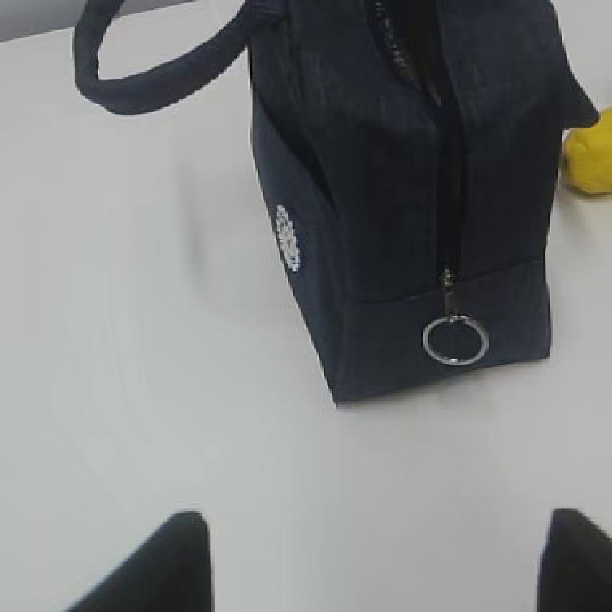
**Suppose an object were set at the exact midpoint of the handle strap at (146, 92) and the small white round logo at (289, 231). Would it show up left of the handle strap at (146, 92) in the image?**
no

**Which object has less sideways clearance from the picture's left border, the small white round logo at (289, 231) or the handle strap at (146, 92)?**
the handle strap

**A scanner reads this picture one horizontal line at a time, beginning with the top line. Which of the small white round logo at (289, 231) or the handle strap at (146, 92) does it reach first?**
the handle strap

